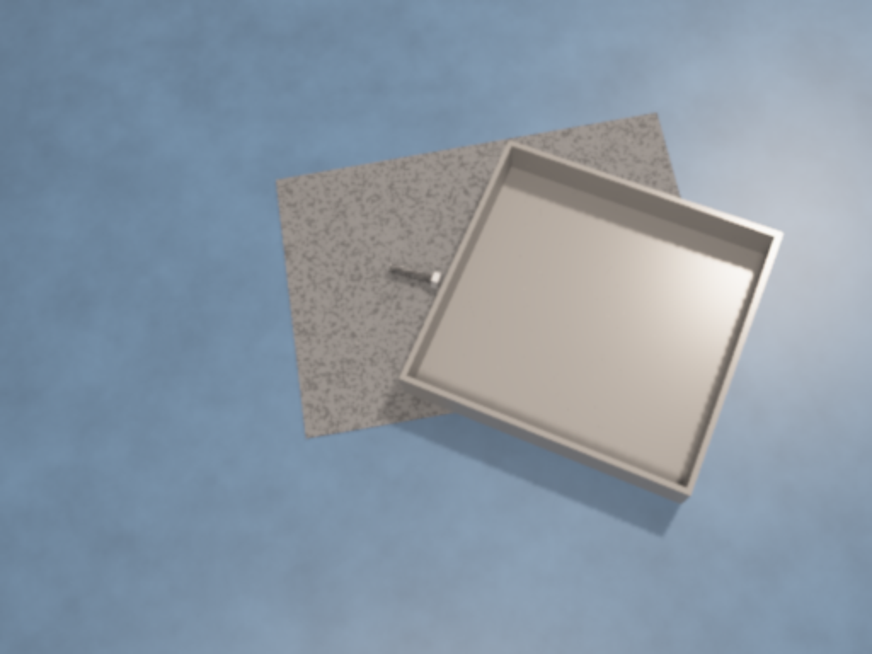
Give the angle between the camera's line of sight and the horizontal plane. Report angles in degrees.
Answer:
70
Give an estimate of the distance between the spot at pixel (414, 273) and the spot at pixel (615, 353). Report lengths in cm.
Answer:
16
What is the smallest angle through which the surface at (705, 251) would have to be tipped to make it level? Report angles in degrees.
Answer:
0
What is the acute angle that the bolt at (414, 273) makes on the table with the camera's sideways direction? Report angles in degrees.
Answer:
18
